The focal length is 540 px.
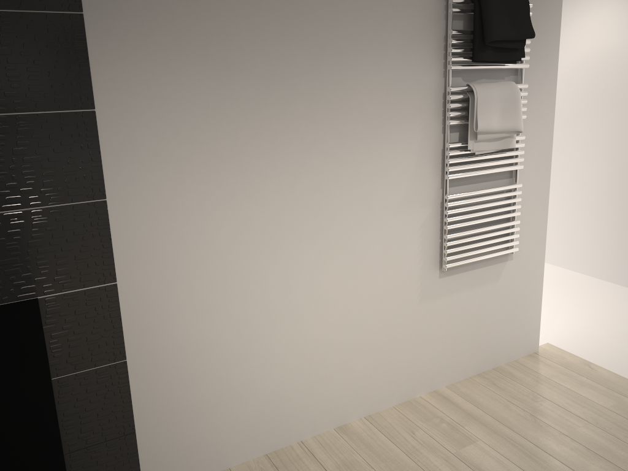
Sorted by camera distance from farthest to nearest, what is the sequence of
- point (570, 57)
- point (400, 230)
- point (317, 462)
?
point (570, 57)
point (400, 230)
point (317, 462)

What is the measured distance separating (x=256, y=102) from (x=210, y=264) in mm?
595

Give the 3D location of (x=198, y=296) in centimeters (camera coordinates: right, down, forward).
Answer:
(-41, 28, 195)

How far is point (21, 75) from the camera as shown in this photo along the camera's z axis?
155cm

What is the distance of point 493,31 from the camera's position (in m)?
2.20

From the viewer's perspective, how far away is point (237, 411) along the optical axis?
2.12 m

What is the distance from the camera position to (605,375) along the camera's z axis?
2717 mm

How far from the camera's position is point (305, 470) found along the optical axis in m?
2.12

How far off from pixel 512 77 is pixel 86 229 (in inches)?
76.0

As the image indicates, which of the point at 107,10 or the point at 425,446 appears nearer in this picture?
the point at 107,10

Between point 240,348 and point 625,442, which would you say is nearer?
point 240,348

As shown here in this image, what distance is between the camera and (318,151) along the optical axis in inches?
81.7

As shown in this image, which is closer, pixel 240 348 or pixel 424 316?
pixel 240 348

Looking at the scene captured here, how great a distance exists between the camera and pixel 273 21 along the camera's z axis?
1.89m

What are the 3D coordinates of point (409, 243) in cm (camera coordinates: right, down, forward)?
(42, 11, 238)

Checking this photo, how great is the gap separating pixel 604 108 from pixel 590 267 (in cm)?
117

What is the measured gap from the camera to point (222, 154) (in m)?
1.89

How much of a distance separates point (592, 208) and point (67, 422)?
369cm

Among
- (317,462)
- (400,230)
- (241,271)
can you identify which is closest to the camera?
(241,271)

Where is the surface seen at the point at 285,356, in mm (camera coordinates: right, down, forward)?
(-114, 557, 2177)

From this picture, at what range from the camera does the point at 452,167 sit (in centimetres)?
237

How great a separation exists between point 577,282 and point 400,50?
2.67 metres

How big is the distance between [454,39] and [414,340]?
1.33 m
